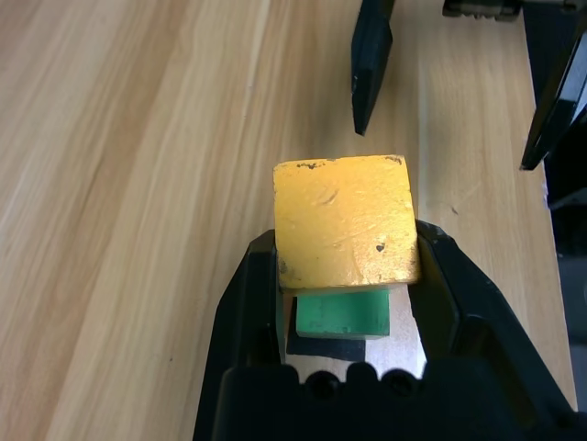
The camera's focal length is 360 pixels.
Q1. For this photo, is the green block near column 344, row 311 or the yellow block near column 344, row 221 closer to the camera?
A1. The yellow block

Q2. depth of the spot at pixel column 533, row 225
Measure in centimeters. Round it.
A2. Around 25 cm

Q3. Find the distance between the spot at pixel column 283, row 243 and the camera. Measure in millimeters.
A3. Around 111 mm

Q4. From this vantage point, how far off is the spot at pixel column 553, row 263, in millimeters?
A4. Around 237 mm

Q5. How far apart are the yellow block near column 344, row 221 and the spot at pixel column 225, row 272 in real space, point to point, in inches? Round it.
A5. Around 6 in

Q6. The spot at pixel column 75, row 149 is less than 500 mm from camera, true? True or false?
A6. True

